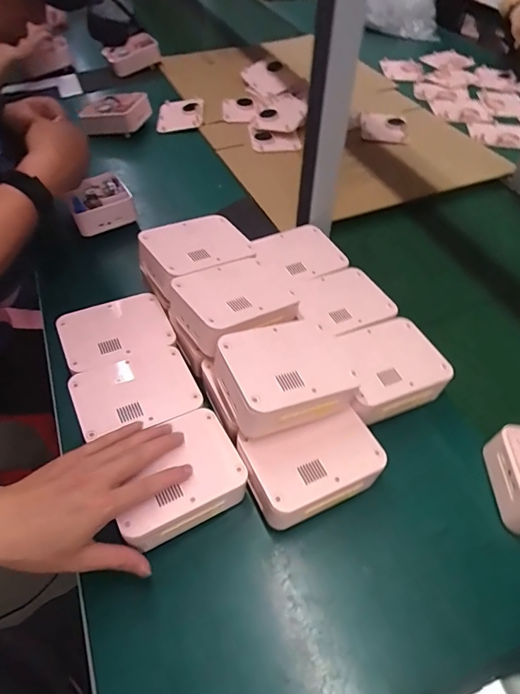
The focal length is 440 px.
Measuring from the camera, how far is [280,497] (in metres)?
0.40

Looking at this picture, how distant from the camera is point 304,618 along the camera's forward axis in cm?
39.5

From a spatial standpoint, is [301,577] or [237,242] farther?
[237,242]

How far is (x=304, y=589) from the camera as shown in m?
0.41

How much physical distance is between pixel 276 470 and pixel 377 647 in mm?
169

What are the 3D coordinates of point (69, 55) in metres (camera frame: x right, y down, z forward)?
(-0.514, -0.787, 1.195)

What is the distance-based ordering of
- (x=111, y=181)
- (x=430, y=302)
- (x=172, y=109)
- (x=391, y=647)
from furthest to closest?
(x=172, y=109)
(x=111, y=181)
(x=430, y=302)
(x=391, y=647)

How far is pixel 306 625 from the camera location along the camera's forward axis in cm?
39.1

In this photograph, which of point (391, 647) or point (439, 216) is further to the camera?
point (439, 216)

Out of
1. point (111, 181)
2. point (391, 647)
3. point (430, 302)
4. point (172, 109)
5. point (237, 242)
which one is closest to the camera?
point (391, 647)

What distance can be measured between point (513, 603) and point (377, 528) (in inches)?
5.01

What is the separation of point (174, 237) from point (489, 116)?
0.81 m

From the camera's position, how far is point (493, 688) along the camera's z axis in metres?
0.29

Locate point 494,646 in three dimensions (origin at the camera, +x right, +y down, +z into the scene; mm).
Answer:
(200, 254, 376)

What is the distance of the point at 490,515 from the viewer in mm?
447

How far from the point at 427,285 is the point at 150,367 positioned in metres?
0.44

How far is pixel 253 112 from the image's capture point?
0.96 metres

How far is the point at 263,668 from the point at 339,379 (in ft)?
0.85

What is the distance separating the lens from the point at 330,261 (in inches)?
23.66

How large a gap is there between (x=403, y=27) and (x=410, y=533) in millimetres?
1392

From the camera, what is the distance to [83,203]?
74.8cm

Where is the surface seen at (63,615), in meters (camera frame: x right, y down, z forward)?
(-0.237, 0.324, 0.533)
